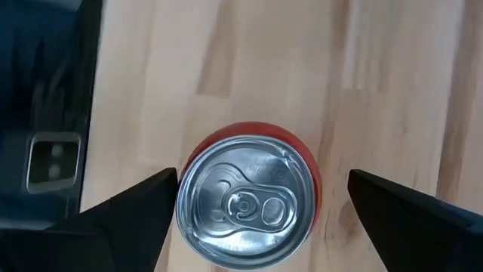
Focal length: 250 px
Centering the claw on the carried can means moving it 0.9 cm to the left and 0.5 cm down.
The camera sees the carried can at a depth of 10.1 cm.
